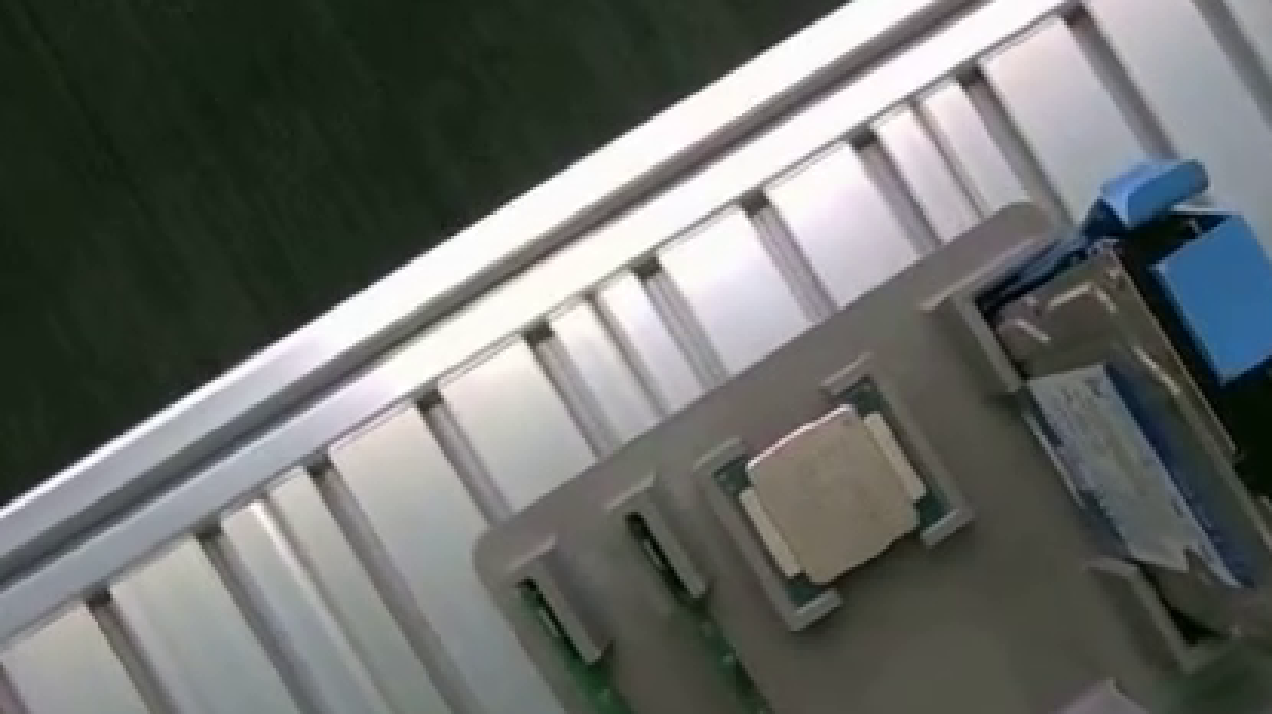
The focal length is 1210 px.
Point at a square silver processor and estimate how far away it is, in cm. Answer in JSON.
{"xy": [832, 494], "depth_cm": 36.0}
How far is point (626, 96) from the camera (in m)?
1.221
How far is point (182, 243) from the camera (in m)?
1.198
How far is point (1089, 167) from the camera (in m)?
0.386
